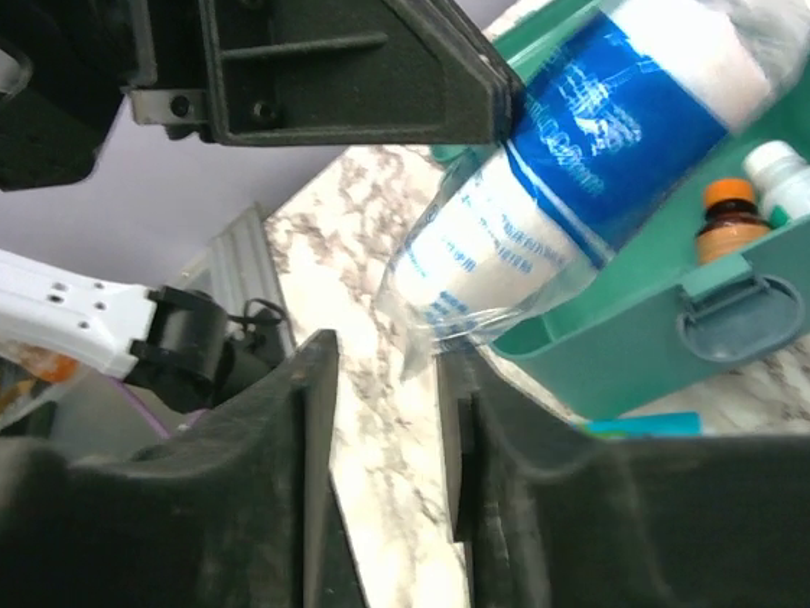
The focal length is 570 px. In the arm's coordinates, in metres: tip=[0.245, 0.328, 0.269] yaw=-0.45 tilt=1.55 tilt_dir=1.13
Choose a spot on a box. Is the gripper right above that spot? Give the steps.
Box: at (672, 309)
Spot straight below the gripper: (638, 533)
Gap right in the picture ≈ 0.061 m
Gap up in the picture ≈ 0.067 m
Picture right, in the arm's axes = (cos(yaw), sin(yaw)) = (cos(-0.45), sin(-0.45)) = (0.900, -0.435)
Picture up, in the arm's axes = (-sin(yaw), cos(yaw)) = (0.435, 0.900)
Move = gap right × picture right + gap up × picture up = 0.061 × (0.900, -0.435) + 0.067 × (0.435, 0.900) = (0.084, 0.034) m
New position = tip + move = (0.245, 0.328) + (0.084, 0.034) = (0.329, 0.362) m
Length of the move = √(0.084² + 0.034²) = 0.091 m
Lined up (within 0.02 m)? 0.091 ≥ 0.02, so no
